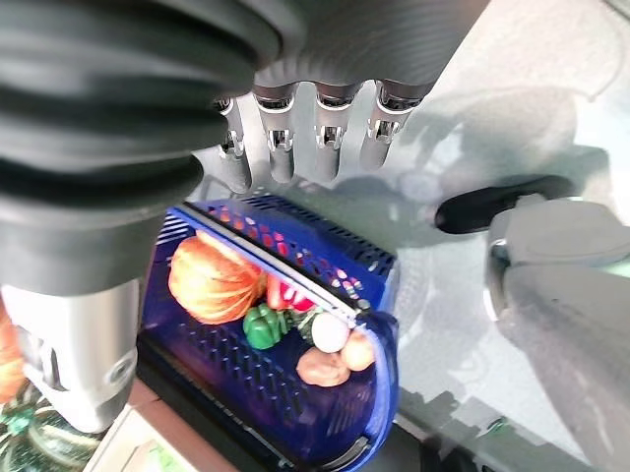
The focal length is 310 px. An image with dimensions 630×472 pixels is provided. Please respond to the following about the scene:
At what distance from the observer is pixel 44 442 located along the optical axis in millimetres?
431

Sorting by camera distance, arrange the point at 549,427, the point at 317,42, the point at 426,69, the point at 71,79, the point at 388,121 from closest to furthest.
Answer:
the point at 71,79 < the point at 317,42 < the point at 426,69 < the point at 388,121 < the point at 549,427

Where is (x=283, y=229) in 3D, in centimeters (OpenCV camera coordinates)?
(-2.3, -3.2, 43.4)

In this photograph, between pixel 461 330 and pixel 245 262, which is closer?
pixel 245 262

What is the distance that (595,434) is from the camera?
135 mm

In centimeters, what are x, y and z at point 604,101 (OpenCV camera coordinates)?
(44.4, -22.1, 45.2)

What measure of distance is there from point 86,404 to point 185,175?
4.9 centimetres

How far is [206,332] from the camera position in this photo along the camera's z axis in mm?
603

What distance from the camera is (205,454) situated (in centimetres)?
41.9

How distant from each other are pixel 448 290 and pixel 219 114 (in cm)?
66.6

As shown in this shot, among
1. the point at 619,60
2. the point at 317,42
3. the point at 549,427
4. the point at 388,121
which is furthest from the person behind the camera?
the point at 549,427

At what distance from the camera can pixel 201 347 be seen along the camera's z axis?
22.54 inches

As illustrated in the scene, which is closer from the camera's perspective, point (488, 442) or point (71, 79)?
point (71, 79)

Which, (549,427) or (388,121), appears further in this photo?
(549,427)

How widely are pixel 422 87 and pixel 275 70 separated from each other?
0.179 ft

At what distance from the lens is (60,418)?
442 millimetres

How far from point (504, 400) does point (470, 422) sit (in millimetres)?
96

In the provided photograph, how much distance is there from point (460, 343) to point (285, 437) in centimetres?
41.3

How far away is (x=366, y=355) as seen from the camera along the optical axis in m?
0.504

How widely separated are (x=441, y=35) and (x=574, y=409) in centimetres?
17.9

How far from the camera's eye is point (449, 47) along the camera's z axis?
0.294ft

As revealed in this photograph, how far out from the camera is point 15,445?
0.437 metres

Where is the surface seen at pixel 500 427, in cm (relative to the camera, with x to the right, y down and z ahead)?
(43.2, 37.6, 68.0)
